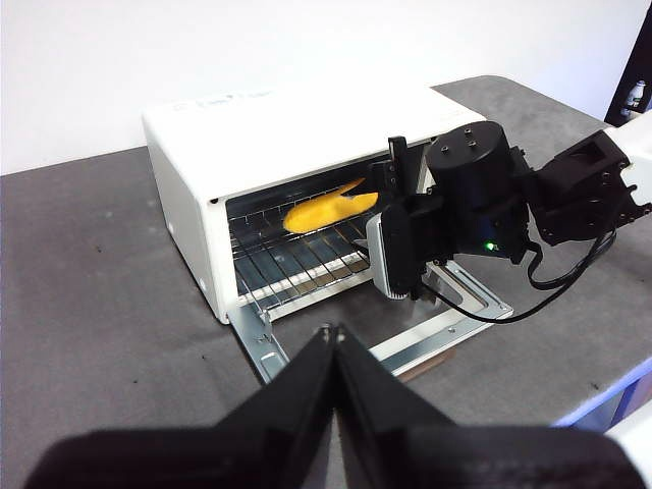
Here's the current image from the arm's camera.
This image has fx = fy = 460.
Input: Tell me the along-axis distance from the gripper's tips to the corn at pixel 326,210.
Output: Something like 392mm.
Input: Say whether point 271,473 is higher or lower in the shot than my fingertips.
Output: Point 271,473 is lower in the shot.
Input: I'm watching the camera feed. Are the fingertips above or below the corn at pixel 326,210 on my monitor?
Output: The fingertips appear below the corn at pixel 326,210 in the picture.
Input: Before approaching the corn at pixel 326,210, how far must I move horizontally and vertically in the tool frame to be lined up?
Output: It's 9mm left and 73mm down in the gripper's frame.
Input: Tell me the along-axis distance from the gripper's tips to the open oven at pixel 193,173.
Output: Something like 326mm.
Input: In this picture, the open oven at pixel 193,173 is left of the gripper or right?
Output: It's left for the open oven at pixel 193,173.
